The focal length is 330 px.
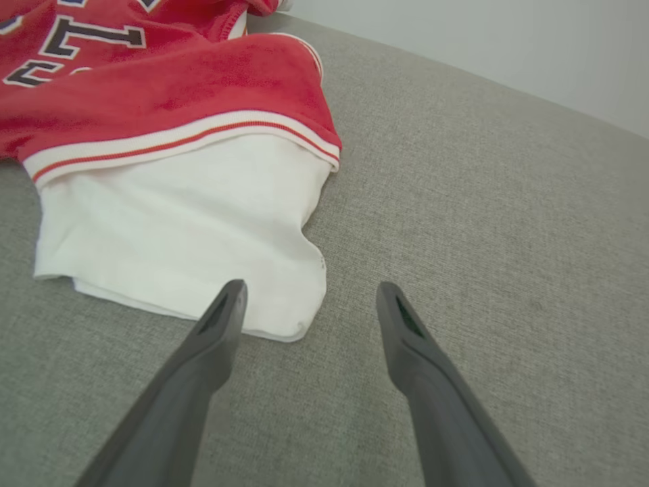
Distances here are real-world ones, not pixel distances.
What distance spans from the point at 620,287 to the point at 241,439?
218mm

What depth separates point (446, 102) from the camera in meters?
0.268

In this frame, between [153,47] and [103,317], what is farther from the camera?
[153,47]

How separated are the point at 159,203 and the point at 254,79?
0.276 feet

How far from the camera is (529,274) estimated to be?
184 millimetres

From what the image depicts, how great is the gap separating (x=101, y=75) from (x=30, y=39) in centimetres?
8.9

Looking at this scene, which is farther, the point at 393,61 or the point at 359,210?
the point at 393,61

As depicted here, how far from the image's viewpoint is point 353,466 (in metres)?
0.125

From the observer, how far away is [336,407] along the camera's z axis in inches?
5.31

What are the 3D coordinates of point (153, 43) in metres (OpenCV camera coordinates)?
(-0.107, -0.126, 0.201)

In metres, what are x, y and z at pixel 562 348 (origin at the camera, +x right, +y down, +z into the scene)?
(0.116, 0.051, 0.163)

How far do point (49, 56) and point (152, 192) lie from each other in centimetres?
13.5

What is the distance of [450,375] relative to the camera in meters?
0.073

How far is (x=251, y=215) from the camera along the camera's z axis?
0.155 meters

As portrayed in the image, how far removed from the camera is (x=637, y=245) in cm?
21.6

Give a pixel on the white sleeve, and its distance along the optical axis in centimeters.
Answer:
(180, 237), 15.3 centimeters

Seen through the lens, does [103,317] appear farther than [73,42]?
No

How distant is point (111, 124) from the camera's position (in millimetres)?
160
